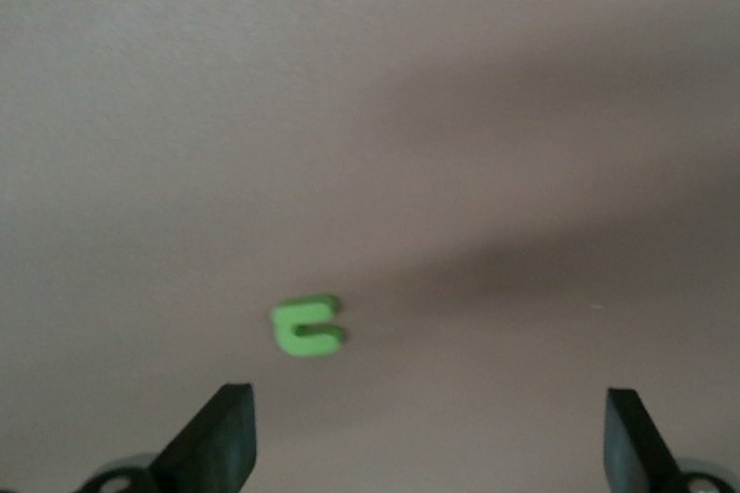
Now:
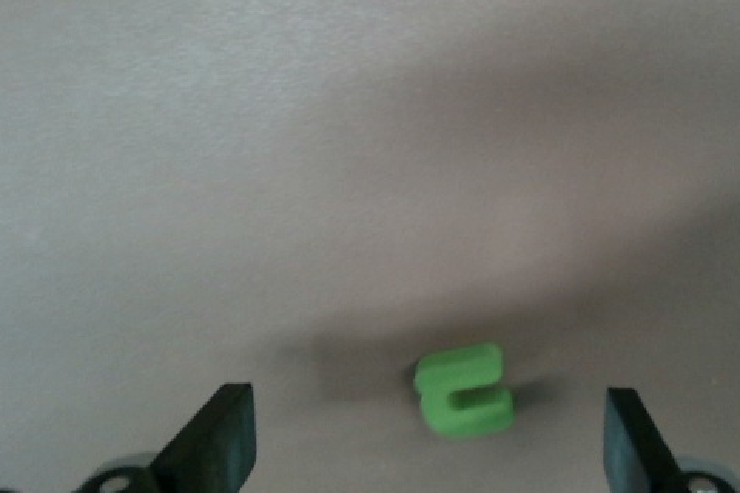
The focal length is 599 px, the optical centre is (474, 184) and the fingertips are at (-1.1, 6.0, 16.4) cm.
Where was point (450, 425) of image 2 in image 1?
[293, 346]
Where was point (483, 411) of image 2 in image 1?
[317, 339]
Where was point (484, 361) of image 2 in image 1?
[321, 306]
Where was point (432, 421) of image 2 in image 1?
[281, 342]
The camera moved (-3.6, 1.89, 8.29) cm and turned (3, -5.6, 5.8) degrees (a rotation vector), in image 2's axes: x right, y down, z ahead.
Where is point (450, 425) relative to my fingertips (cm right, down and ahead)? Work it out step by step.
Same point in image 1: (293, 346)
Lens distortion: small
Without the rotation = (293, 346) rotated by (-3, 5.6, -5.8) degrees = (371, 390)
Shift in x = 371 - 450 = -79 px
Pixels from centre = 371 - 474 = -103 px
Depth = (focal length · move right - pixels from centre · move ahead) / shift = (599 · (-3.6) - (-103) · 8.29) / (-79) = (-2156.4 - (-853.87)) / (-79) = -1302.53 / (-79) = 16.5 cm
Right of the camera = (x - centre x) · depth / focal length = (450 - 474) · 16.5 / 599 = -0.7 cm
Down from the camera = (y - centre y) · depth / focal length = (425 - 184) · 16.5 / 599 = 6.6 cm
Offset = (right, down, depth) - fingertips = (-0.7, 6.6, 16.5) - (-1.1, 6.0, 16.4) = (0.4, 0.6, 0.1) cm
Between the fingers? yes
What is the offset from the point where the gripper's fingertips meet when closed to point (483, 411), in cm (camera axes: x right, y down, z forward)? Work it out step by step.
Same point in image 1: (317, 339)
Lens distortion: small
Without the rotation = (317, 339) rotated by (-3, 5.6, -5.8) degrees = (394, 382)
Shift in x = 394 - 483 = -89 px
Pixels from centre = 394 - 474 = -80 px
Depth = (focal length · move right - pixels from centre · move ahead) / shift = (599 · (-3.6) - (-80) · 8.29) / (-89) = (-2156.4 - (-663.2)) / (-89) = -1493.2 / (-89) = 16.8 cm
Right of the camera = (x - centre x) · depth / focal length = (483 - 474) · 16.8 / 599 = 0.3 cm
Down from the camera = (y - centre y) · depth / focal length = (411 - 184) · 16.8 / 599 = 6.4 cm
Offset = (right, down, depth) - fingertips = (0.3, 6.4, 16.8) - (-1.1, 6.0, 16.4) = (1.4, 0.4, 0.4) cm
Between the fingers? yes
